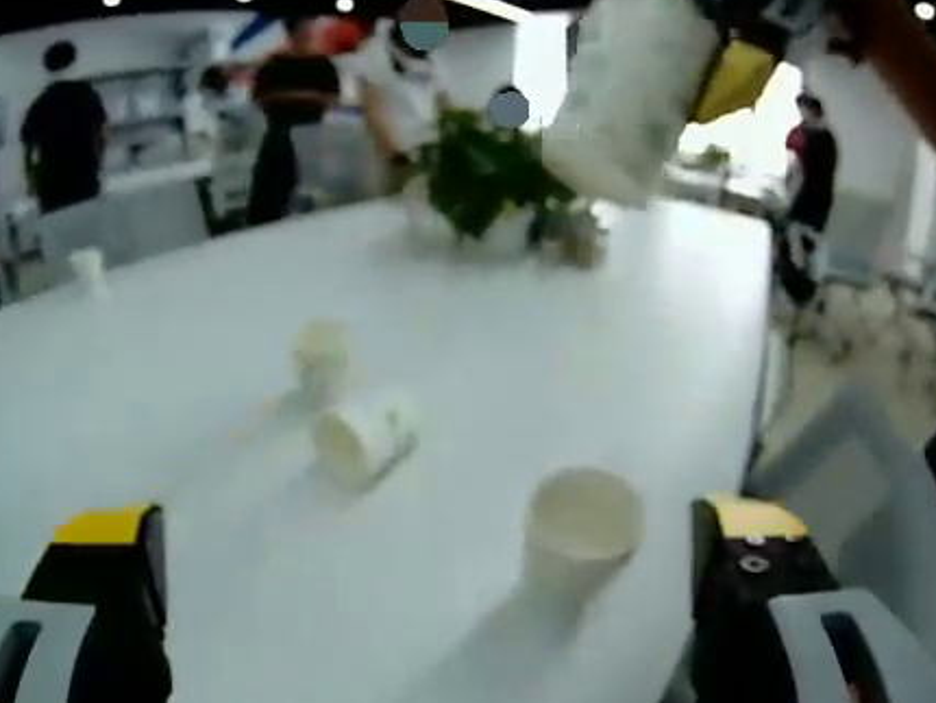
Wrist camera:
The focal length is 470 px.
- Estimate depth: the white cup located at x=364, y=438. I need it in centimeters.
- about 46.0 cm
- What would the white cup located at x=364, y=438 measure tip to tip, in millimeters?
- about 119 mm
